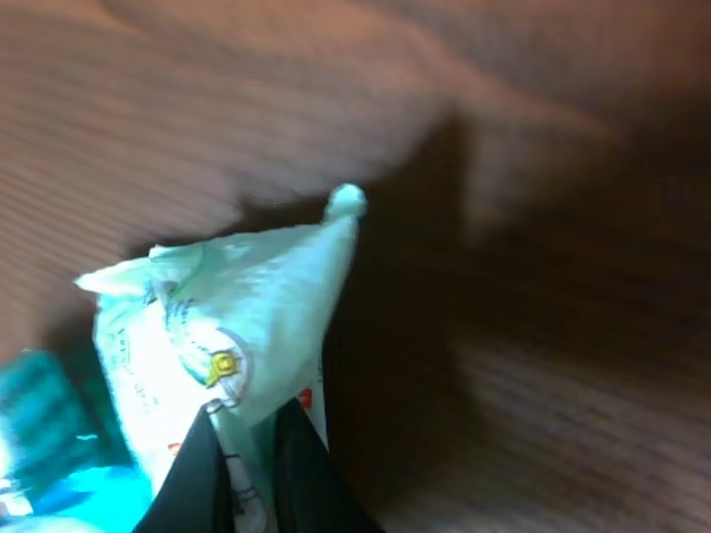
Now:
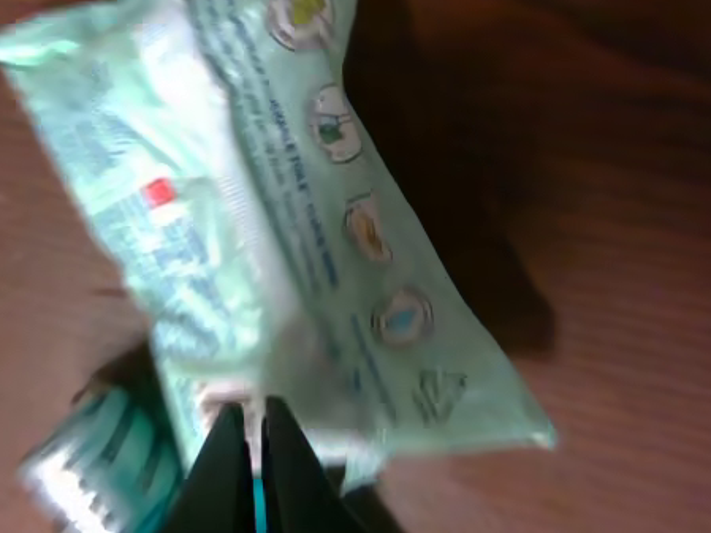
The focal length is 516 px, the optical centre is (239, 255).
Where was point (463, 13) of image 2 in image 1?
[338, 26]
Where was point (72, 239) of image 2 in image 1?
[26, 216]
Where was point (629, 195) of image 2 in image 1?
[500, 233]
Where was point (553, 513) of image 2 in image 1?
out of view
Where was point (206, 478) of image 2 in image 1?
on the gripper
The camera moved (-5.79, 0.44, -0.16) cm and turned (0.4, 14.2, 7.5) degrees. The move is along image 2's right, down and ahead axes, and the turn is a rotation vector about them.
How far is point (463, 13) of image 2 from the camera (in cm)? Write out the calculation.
Same point in image 1: (338, 26)
Lens distortion: small
With the camera's turn undone = (338, 26) rotated by (-0.4, -14.2, -7.5) degrees = (179, 30)
Parallax in x = 179 − 463 = -284 px
Pixels from centre = 179 − 239 = -60 px
Depth = (focal length × move right − pixels from centre × move ahead) / parallax = (516 × (-5.79) − (-60) × (-0.16)) / (-284) = (-2987.64 − 9.6) / (-284) = -2997.24 / (-284) = 10.6 cm
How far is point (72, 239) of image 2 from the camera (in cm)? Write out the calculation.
Same point in image 1: (26, 216)
Lens distortion: small
With the camera's turn undone = (26, 216) rotated by (-0.4, -14.2, -7.5) degrees = (-148, 256)
Parallax in x = -148 − 72 = -220 px
Pixels from centre = -148 − 239 = -387 px
Depth = (focal length × move right − pixels from centre × move ahead) / parallax = (516 × (-5.79) − (-387) × (-0.16)) / (-220) = (-2987.64 − 61.92) / (-220) = -3049.56 / (-220) = 13.9 cm
